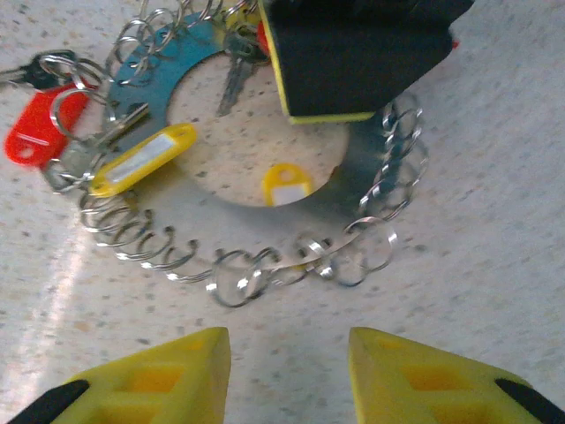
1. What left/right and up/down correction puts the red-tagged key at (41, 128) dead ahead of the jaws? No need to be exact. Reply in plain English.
Move 0.11 m left and 0.04 m up.
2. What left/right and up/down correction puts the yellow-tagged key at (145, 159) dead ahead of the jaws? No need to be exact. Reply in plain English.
Move 0.06 m left and 0.03 m up.
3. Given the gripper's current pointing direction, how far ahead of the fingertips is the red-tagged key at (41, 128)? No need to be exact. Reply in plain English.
0.08 m along the approach axis.
